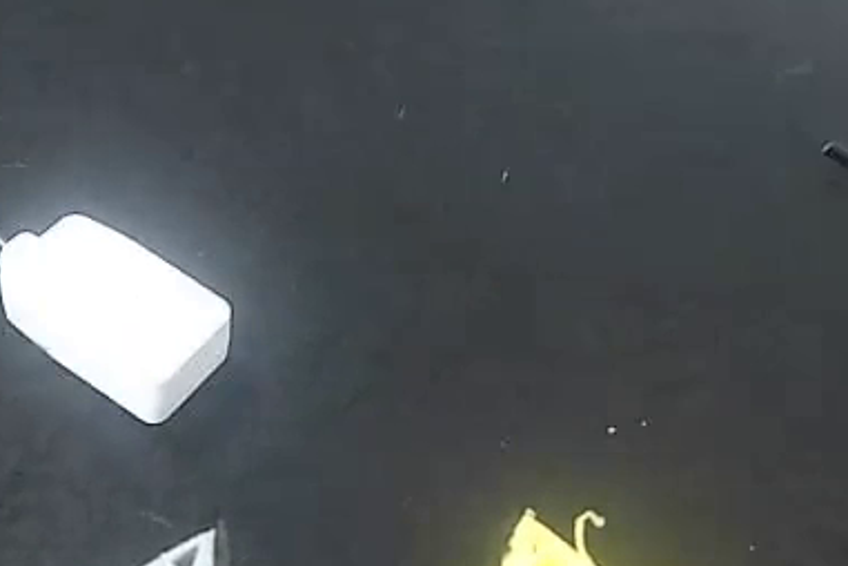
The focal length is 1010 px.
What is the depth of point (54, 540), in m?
0.22
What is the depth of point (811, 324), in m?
0.29
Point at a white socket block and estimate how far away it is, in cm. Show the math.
Pixel: (114, 310)
Endpoints: (9, 241), (206, 376)
Size in pixels = √((206 - 9)² + (376 - 241)²) = 239 px
True size ≈ 5.6 cm
Depth = focal length × true size / size in pixels = 1010 × 5.6 / 239 = 23.7 cm
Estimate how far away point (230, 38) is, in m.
0.32
